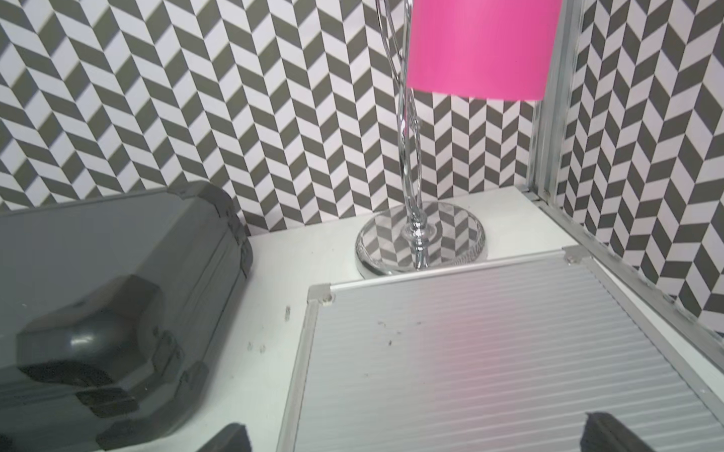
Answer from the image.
I wonder if the point at 26,404 is further away from the camera than the point at 698,102. (yes/no)
No
Find the distance between the point at 631,324 and the camera. Report lengths in cm.
28.6 centimeters
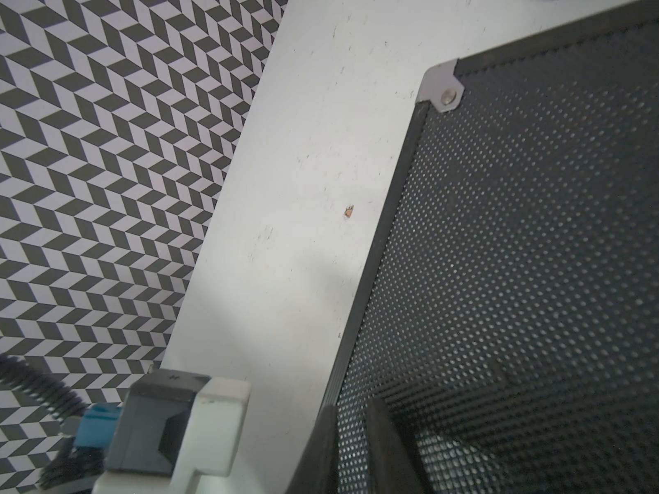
I wonder if the point at 532,41 is further away from the camera than the point at 72,336. (yes/no)
No
Find the distance between the point at 147,315 and the camera. Report lengths in cm.
49.9 centimeters
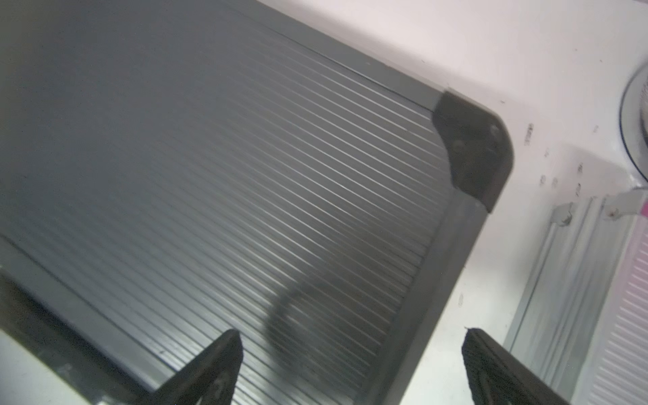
I wonder if the point at 378,172 is further away from the camera than the point at 540,64. (yes/no)
No
Find the distance between the point at 150,179 and the camera. Report lengths in cm.
13.7 centimeters
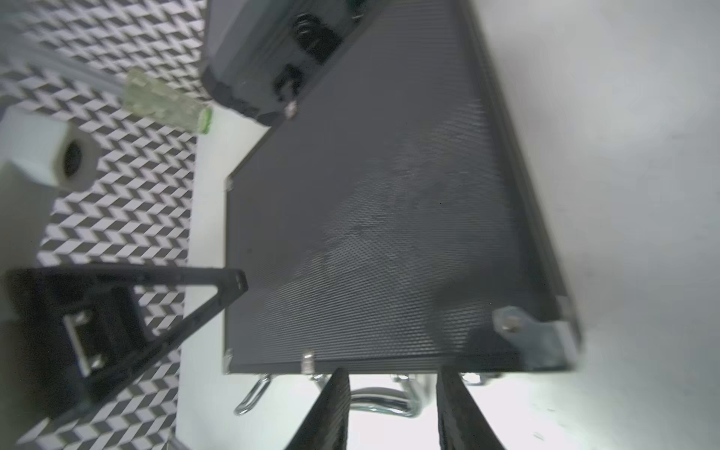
I wonder if the point at 278,98 is further away from the camera than the point at 98,99. (yes/no)
No
Find the distance between the point at 556,406 and the camera. Report lengths in cm.
12.8 centimeters
